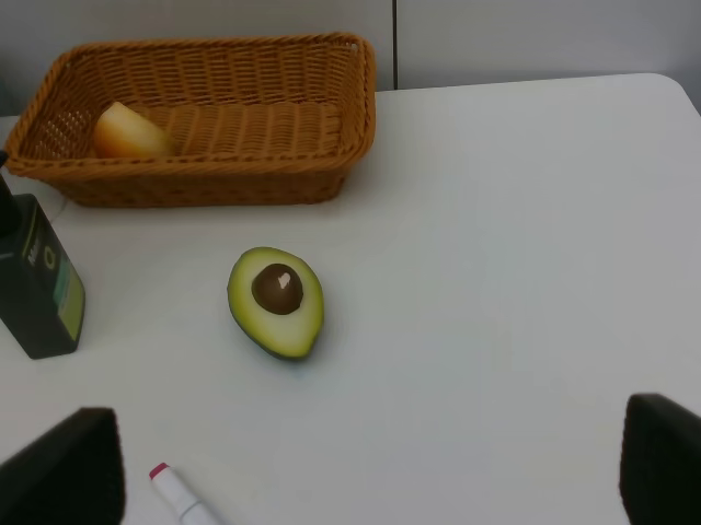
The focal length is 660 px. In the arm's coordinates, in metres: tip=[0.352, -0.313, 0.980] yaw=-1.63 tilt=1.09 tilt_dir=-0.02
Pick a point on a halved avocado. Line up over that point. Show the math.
Halved avocado: pixel (276, 295)
Going straight down, the gripper lands: below the image
Gap right in the image: about -0.072 m
Gap up in the image: about 0.215 m
Image right, in the arm's axes = (cos(yaw), sin(yaw)) = (cos(-1.63), sin(-1.63)) = (-0.059, -0.998)
Image up, in the arm's axes = (-sin(yaw), cos(yaw)) = (0.998, -0.059)
Move = gap right * image right + gap up * image up = -0.072 * (-0.059, -0.998) + 0.215 * (0.998, -0.059) = (0.219, 0.059) m
Target = tip + move = (0.352, -0.313) + (0.219, 0.059) = (0.571, -0.254) m
Length of the move = sqrt(0.219^2 + 0.059^2) = 0.227 m
Lined up to begin with (within 0.02 m)? 0.227 >= 0.02, so no
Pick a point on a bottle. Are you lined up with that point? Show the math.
Bottle: pixel (42, 292)
Going straight down, the gripper lands: below the image
Gap right in the image: about -0.217 m
Gap up in the image: about 0.208 m
Image right, in the arm's axes = (cos(yaw), sin(yaw)) = (cos(-1.63), sin(-1.63)) = (-0.059, -0.998)
Image up, in the arm's axes = (-sin(yaw), cos(yaw)) = (0.998, -0.059)
Move = gap right * image right + gap up * image up = -0.217 * (-0.059, -0.998) + 0.208 * (0.998, -0.059) = (0.220, 0.204) m
Target = tip + move = (0.352, -0.313) + (0.220, 0.204) = (0.572, -0.109) m
Length of the move = sqrt(0.220^2 + 0.204^2) = 0.300 m
Lined up (within 0.02 m)? 0.300 >= 0.02, so no
